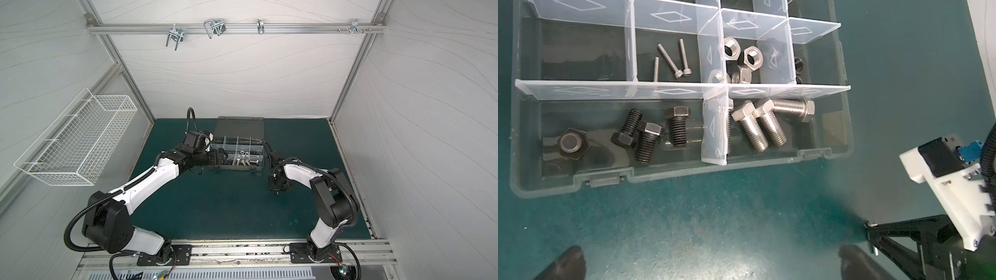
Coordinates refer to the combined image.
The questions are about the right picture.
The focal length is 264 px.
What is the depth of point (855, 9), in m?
0.38
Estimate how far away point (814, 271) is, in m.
0.29
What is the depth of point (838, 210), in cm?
31.7
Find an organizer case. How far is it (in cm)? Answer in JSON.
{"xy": [519, 131], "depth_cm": 16.6}
